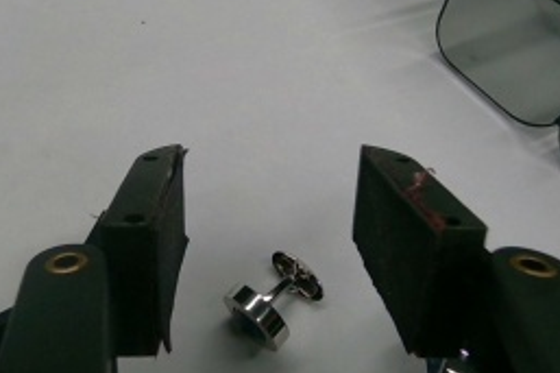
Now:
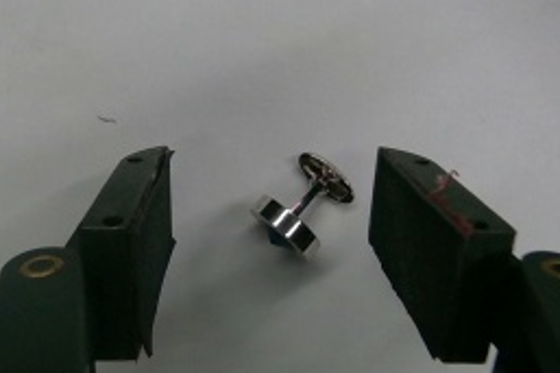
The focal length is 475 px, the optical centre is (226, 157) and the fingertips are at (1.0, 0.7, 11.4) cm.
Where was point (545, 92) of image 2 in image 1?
[497, 210]
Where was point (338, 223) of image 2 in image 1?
[309, 322]
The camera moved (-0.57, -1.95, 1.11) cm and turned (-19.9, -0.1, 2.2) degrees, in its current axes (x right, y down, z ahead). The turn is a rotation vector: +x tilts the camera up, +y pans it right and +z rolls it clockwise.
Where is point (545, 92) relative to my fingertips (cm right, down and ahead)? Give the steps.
In image 1: (497, 210)
Lens distortion: small
With the camera's turn undone = (497, 210) rotated by (19.9, 0.1, -2.2) degrees = (504, 32)
Parallax in y = 32 − 92 = -60 px
Pixels from centre = 32 − 157 = -125 px
Depth = (focal length × move down − pixels from centre × move ahead) ÷ parallax = (475 × (-1.95) − (-125) × 1.11) ÷ (-60) = (-926.25 − (-138.75)) ÷ (-60) = -787.5 ÷ (-60) = 13.1 cm
Right of the camera = (x − centre x) × depth ÷ focal length = (545 − 226) × 13.1 ÷ 475 = 8.8 cm
Down from the camera = (y − centre y) × depth ÷ focal length = (92 − 157) × 13.1 ÷ 475 = -1.8 cm
From the fingertips = (right, down, depth) − fingertips = (8.8, -1.8, 13.1) − (1.0, 0.7, 11.4) = (7.8, -2.5, 1.7) cm
Between the fingers? no
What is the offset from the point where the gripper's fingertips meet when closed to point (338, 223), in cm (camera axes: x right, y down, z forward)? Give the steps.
In image 1: (309, 322)
Lens distortion: small
With the camera's turn undone = (309, 322) rotated by (19.9, 0.1, -2.2) degrees = (308, 148)
Parallax in y = 148 − 223 = -75 px
Pixels from centre = 148 − 157 = -9 px
Depth = (focal length × move down − pixels from centre × move ahead) ÷ parallax = (475 × (-1.95) − (-9) × 1.11) ÷ (-75) = (-926.25 − (-9.99)) ÷ (-75) = -916.26 ÷ (-75) = 12.2 cm
Right of the camera = (x − centre x) × depth ÷ focal length = (338 − 226) × 12.2 ÷ 475 = 2.9 cm
Down from the camera = (y − centre y) × depth ÷ focal length = (223 − 157) × 12.2 ÷ 475 = 1.7 cm
From the fingertips = (right, down, depth) − fingertips = (2.9, 1.7, 12.2) − (1.0, 0.7, 11.4) = (1.9, 1.0, 0.8) cm
Between the fingers? maybe
